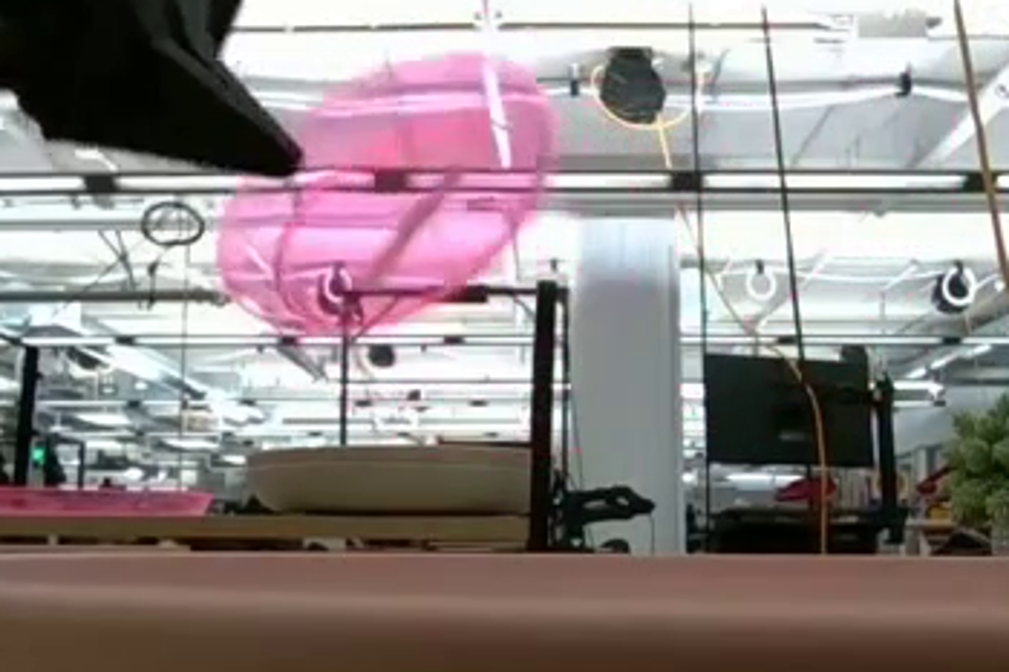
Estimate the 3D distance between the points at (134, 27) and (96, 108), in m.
0.030
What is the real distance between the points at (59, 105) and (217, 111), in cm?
4.8
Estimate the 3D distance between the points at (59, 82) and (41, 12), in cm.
2.0
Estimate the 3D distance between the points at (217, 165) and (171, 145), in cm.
1.6
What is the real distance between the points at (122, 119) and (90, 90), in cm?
1.2
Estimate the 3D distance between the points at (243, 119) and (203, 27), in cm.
4.9
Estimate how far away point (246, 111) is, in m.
0.322
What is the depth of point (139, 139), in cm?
31.8
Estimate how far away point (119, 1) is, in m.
0.295
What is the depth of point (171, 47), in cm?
31.3
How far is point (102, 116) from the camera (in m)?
0.314
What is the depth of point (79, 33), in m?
0.291
